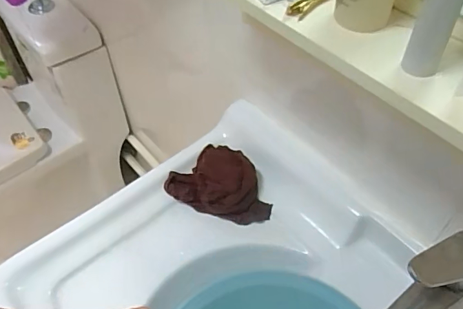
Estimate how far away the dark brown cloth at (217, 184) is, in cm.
63.4
